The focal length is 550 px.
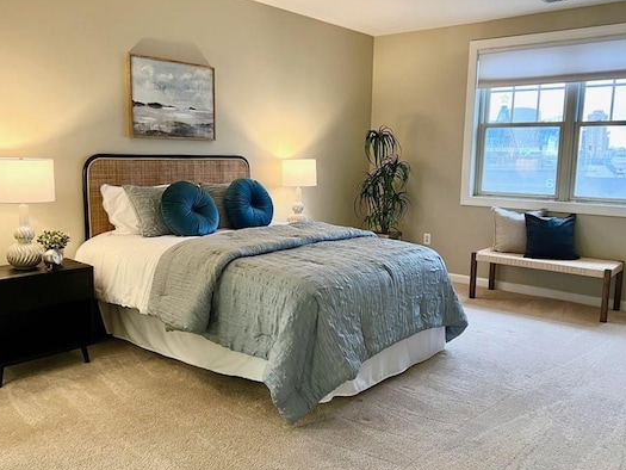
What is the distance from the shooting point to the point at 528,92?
5.17 metres

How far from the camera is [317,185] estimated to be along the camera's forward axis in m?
5.66

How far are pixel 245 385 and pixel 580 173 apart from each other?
3.65 m

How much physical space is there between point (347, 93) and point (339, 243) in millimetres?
2779

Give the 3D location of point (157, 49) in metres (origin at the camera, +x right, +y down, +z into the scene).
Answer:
(-1.15, -1.38, 4.09)

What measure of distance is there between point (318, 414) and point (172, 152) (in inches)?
97.9

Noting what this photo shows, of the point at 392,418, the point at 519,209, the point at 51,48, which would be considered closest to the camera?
the point at 392,418

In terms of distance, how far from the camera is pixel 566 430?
8.50ft

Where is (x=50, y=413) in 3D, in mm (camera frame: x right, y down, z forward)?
(-1292, 878, 2717)

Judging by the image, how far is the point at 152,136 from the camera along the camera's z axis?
163 inches

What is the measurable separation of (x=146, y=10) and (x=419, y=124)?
299cm

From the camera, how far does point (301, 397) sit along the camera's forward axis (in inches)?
102

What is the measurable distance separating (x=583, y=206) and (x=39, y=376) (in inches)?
175

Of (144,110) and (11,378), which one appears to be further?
(144,110)

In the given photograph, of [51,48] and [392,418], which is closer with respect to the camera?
[392,418]

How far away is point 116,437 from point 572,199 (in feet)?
14.1

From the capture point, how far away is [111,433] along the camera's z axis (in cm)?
253

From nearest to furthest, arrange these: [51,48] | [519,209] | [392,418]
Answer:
1. [392,418]
2. [51,48]
3. [519,209]

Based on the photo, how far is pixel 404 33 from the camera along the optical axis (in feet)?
19.0

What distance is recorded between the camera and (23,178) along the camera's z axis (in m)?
3.02

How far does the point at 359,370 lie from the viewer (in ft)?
9.32

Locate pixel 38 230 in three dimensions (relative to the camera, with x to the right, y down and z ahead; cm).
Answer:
(-178, -3, 358)

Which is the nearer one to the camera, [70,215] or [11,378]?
[11,378]
